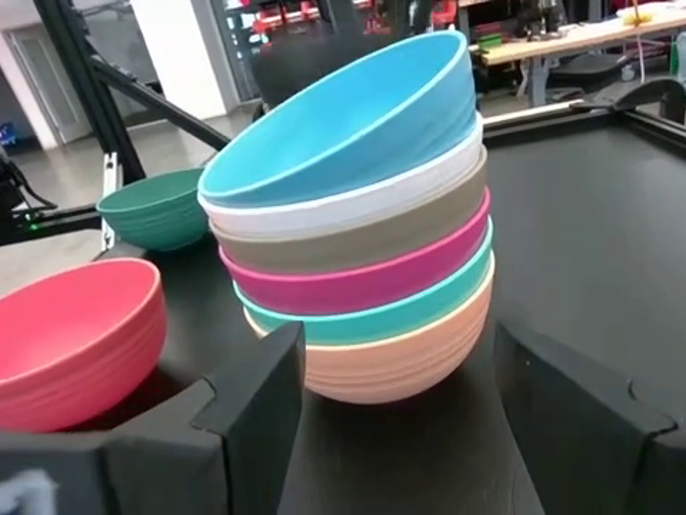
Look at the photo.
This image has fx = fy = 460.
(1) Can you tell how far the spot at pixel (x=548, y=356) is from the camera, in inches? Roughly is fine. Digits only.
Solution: 3
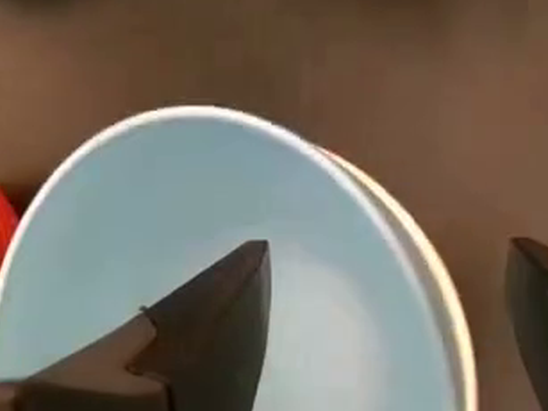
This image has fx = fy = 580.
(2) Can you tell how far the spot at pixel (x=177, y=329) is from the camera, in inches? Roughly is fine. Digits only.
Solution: 3
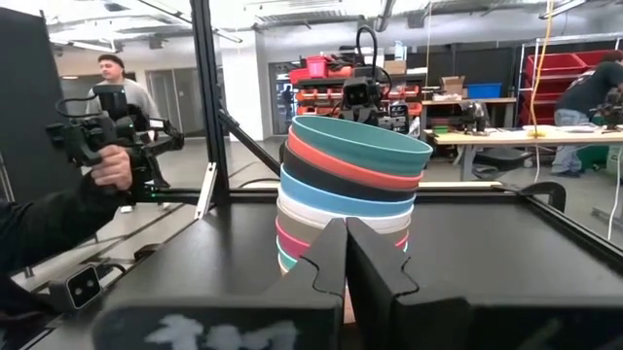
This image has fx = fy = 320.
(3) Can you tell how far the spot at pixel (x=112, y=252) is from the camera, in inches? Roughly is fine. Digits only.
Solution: 86
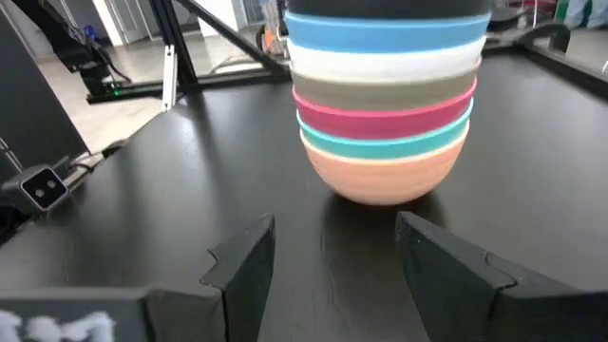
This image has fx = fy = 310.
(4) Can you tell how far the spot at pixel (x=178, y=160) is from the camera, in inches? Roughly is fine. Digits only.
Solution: 17
